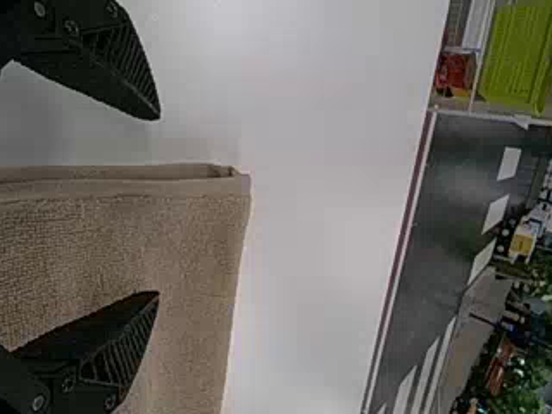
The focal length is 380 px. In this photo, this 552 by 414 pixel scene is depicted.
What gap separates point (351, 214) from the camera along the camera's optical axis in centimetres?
44.5

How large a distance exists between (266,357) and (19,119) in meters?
0.308

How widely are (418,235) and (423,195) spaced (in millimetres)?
428

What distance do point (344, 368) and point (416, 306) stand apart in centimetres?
383.7

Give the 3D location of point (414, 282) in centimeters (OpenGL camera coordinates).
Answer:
(142.9, -77.1, -373.9)

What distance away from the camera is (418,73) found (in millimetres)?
478

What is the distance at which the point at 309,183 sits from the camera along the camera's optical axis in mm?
368

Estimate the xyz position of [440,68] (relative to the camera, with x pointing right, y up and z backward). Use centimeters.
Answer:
(62.7, 52.9, -136.9)

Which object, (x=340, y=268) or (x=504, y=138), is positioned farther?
(x=504, y=138)

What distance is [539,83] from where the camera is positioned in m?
1.113

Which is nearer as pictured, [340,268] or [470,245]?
[340,268]

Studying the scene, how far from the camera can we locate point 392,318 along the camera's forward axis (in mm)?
3492

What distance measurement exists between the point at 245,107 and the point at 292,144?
6.2cm

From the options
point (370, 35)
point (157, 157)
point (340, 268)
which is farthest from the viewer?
point (340, 268)

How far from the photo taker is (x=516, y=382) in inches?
384.59

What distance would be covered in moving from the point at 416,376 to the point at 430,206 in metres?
2.798

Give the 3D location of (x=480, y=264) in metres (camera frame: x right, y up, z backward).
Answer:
(3.825, -1.083, -6.695)

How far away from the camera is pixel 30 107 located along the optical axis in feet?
0.656

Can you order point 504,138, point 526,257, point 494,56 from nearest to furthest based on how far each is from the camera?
point 494,56
point 504,138
point 526,257

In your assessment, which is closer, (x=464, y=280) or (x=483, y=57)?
(x=483, y=57)

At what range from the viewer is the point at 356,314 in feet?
1.767

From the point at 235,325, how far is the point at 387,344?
3.623 meters

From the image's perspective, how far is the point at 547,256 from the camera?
26.014 ft
